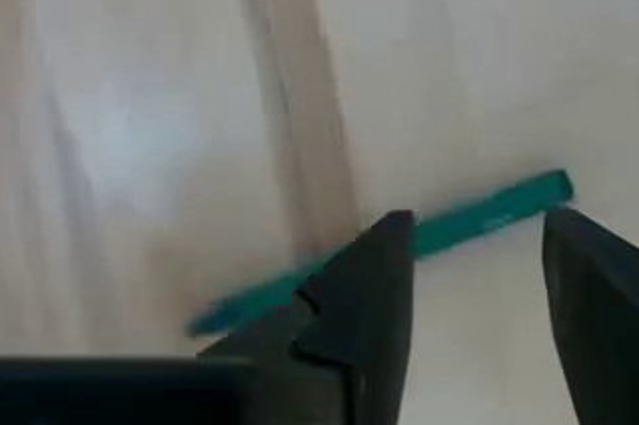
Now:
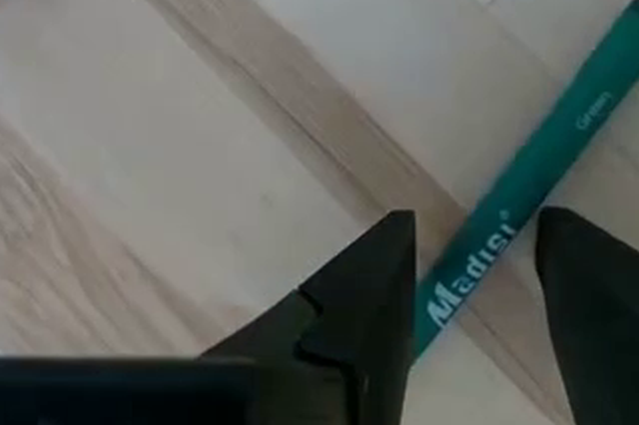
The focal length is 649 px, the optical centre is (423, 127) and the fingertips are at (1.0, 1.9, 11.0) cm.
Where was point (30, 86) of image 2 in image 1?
out of view
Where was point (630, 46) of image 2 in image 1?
[539, 196]
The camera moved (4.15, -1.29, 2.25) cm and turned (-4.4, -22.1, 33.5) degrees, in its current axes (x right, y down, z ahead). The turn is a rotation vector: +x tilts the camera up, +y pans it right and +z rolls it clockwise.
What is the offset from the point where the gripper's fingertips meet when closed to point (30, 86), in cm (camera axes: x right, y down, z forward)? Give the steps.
Same point in image 1: out of view, so can't triangulate
Depth: about 12.6 cm
Right of the camera = (x - centre x) * depth / focal length = (30 - 423) * 12.6 / 649 = -7.6 cm
Down from the camera = (y - centre y) * depth / focal length = (86 - 127) * 12.6 / 649 = -0.8 cm
From the fingertips = (right, down, depth) - fingertips = (-7.6, -0.8, 12.6) - (1.0, 1.9, 11.0) = (-8.6, -2.7, 1.6) cm
Between the fingers? no
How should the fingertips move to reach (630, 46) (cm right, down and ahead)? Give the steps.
Same point in image 1: (539, 196)
Lens distortion: small
Without the rotation = (539, 196) rotated by (4.4, 22.1, -33.5) degrees = (824, -13)
Disparity in x = 824 - 630 = 194 px
Pixels from centre = 824 - 423 = 401 px
Depth = (focal length * move right - pixels from centre * move ahead) / disparity = (649 * 4.15 - 401 * 2.25) / 194 = (2693.35 - 902.25) / 194 = 1791.1 / 194 = 9.2 cm
Right of the camera = (x - centre x) * depth / focal length = (630 - 423) * 9.2 / 649 = 2.9 cm
Down from the camera = (y - centre y) * depth / focal length = (46 - 127) * 9.2 / 649 = -1.1 cm
From the fingertips = (right, down, depth) - fingertips = (2.9, -1.1, 9.2) - (1.0, 1.9, 11.0) = (1.9, -3.0, -1.8) cm
Between the fingers? no
